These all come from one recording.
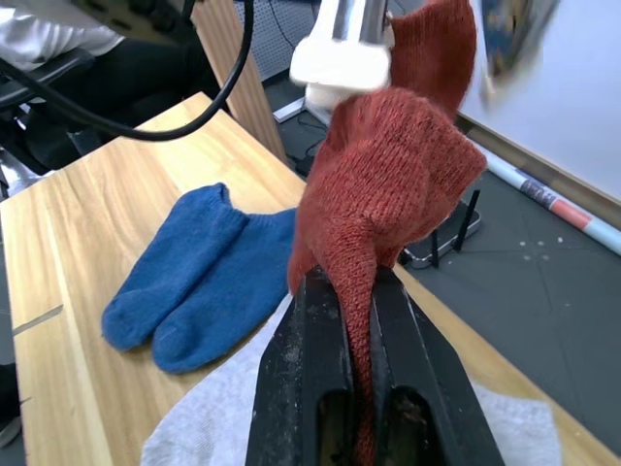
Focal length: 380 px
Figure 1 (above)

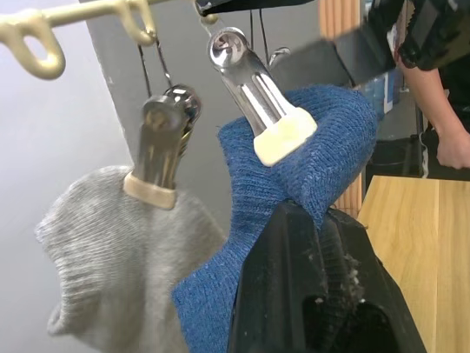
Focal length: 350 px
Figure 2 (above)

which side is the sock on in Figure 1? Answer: left
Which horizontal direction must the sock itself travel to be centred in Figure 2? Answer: left
